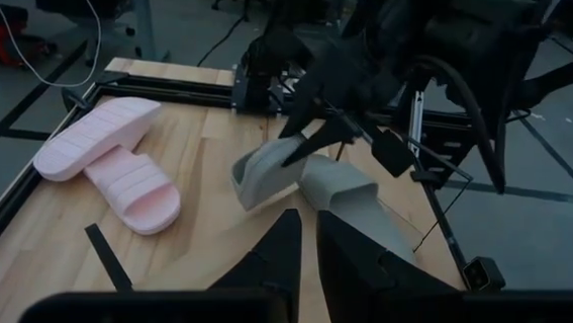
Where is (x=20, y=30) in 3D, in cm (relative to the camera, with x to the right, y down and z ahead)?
(-190.9, -93.6, 231.0)

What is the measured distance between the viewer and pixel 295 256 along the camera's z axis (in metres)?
0.075

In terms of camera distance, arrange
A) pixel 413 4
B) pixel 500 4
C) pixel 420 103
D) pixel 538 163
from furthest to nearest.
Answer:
pixel 538 163 > pixel 420 103 > pixel 413 4 > pixel 500 4

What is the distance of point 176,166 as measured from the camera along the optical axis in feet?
2.071

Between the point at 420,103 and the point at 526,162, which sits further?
the point at 526,162

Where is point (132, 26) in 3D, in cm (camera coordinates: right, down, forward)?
(-134.3, -117.2, 284.2)

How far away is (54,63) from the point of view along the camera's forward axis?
2415 millimetres

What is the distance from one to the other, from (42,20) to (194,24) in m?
1.283

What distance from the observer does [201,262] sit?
0.442 m

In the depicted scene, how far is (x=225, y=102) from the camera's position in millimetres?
799

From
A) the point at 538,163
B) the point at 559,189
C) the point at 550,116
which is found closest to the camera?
the point at 559,189

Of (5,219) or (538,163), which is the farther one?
(538,163)

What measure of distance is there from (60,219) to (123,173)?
120 mm

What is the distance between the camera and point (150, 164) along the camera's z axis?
55.3 centimetres

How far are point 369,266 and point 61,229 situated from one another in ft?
1.864

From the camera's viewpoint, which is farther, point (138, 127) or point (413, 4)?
point (138, 127)

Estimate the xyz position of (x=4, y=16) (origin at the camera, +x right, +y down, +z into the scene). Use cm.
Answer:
(-190.5, -97.5, 217.5)

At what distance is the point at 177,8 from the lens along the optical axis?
354.2 cm

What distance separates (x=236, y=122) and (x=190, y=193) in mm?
242

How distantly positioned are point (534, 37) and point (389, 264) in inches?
10.71

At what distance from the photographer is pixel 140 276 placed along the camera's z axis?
0.459 metres

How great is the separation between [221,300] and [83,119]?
2.226 ft

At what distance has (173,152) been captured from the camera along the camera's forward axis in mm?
659
